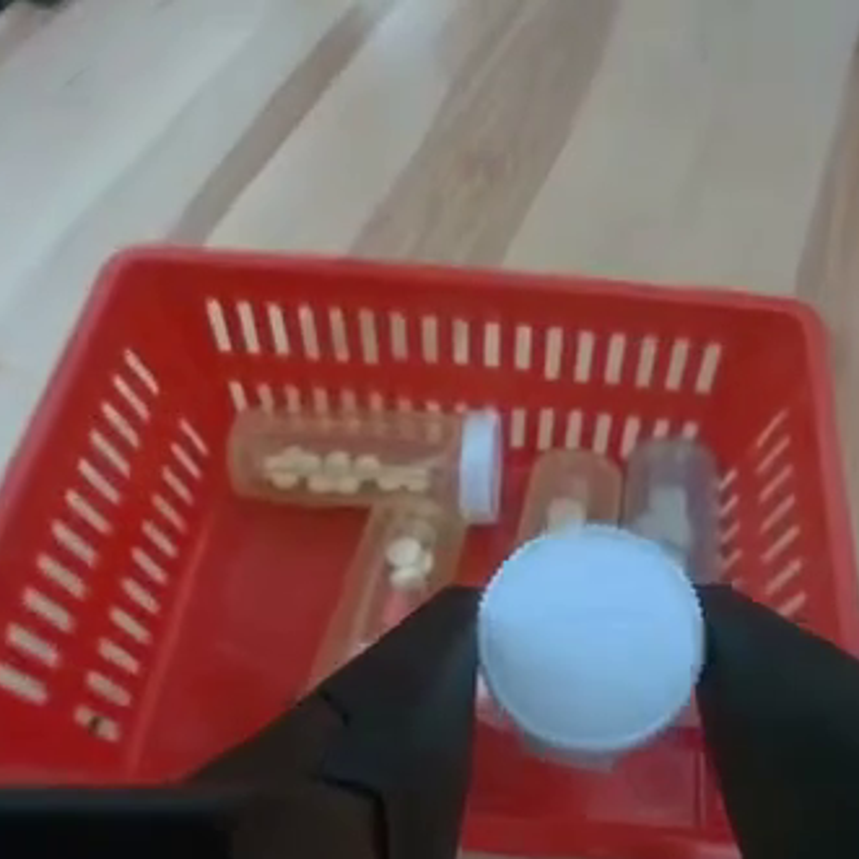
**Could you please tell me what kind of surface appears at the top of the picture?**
It is a light surface with a wood-grain pattern in pale and brown stripes.

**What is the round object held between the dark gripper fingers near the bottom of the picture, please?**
It appears to be a bottle with a white cap, seen from above.

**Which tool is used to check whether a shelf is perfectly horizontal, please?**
A spirit level

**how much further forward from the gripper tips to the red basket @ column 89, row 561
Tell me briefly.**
Approximately 2.3 inches.

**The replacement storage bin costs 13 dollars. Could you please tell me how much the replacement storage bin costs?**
The replacement storage bin costs 13 dollars.

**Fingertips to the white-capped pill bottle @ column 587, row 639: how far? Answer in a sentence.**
The gap is 0.6 inches.

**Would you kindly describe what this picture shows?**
A dark gripper holds a white-capped bottle over a red slotted plastic basket containing several translucent bottles, some with pale pills inside.

